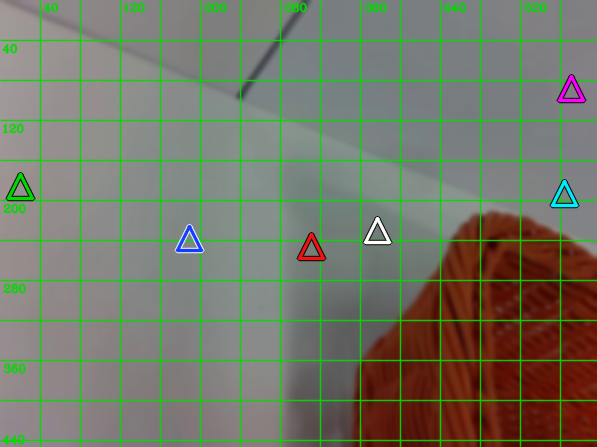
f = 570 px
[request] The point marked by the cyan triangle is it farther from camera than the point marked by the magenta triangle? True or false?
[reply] true
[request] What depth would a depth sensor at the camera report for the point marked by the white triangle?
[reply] about 36.2 cm
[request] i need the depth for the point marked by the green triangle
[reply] about 24.9 cm
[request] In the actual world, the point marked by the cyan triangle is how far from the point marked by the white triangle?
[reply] about 17.2 cm
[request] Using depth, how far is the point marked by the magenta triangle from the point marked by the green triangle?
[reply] about 30.8 cm
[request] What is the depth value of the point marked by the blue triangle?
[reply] about 28.4 cm
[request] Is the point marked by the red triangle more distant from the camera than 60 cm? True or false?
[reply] false
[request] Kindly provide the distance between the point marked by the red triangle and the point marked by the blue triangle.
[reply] about 7.4 cm
